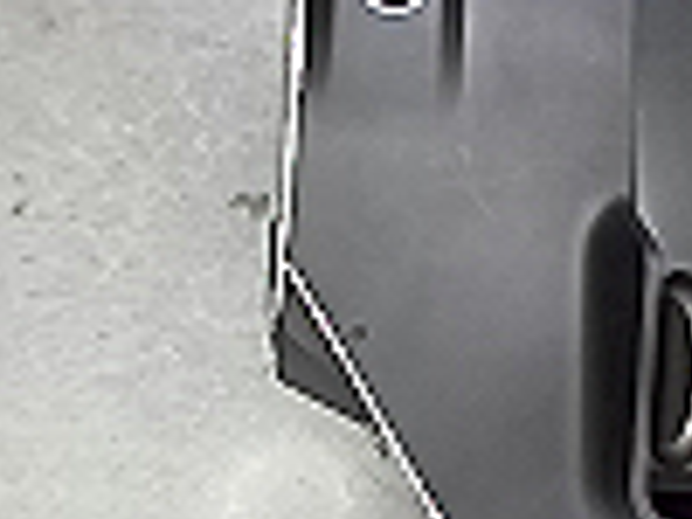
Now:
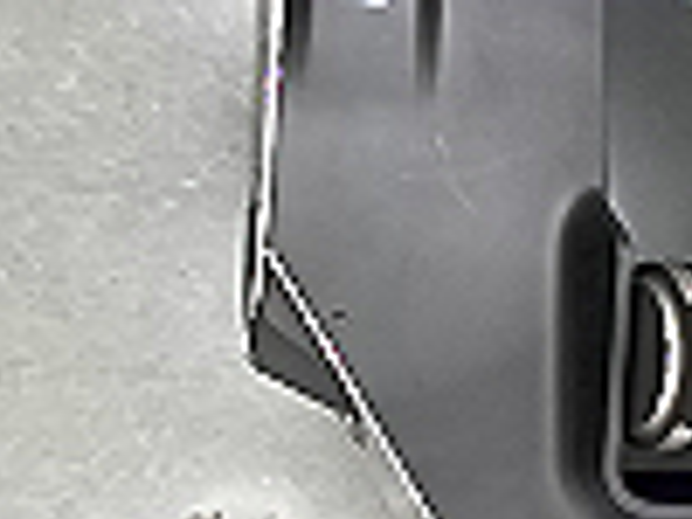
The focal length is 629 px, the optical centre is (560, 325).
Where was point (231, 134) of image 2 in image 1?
[266, 147]
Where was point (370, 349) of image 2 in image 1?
[391, 364]
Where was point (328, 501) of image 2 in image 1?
[359, 512]
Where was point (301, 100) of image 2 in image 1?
[321, 110]
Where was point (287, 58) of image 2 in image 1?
[307, 71]
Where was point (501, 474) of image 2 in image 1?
[524, 493]
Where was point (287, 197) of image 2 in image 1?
[307, 209]
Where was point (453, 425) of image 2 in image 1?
[474, 442]
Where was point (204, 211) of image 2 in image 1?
[239, 222]
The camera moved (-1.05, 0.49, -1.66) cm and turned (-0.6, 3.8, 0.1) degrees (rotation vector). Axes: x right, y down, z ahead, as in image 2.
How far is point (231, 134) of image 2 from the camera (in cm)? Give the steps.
Match in image 1: (266, 147)
Lens distortion: small
Corrected for the turn = (266, 147) rotated by (0.6, -3.8, -0.1) degrees = (212, 134)
Disparity in x = 212 − 231 = -19 px
Pixels from centre = 212 − 560 = -348 px
Depth = (focal length × move right − pixels from centre × move ahead) ÷ disparity = (629 × (-1.05) − (-348) × (-1.66)) ÷ (-19) = (-660.45 − 577.68) ÷ (-19) = -1238.13 ÷ (-19) = 65.2 cm
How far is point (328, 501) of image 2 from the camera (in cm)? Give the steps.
Match in image 1: (359, 512)
Lens distortion: small
Corrected for the turn = (359, 512) rotated by (0.6, -3.8, -0.1) degrees = (313, 510)
Disparity in x = 313 − 328 = -15 px
Pixels from centre = 313 − 560 = -247 px
Depth = (focal length × move right − pixels from centre × move ahead) ÷ disparity = (629 × (-1.05) − (-247) × (-1.66)) ÷ (-15) = (-660.45 − 410.02) ÷ (-15) = -1070.47 ÷ (-15) = 71.4 cm
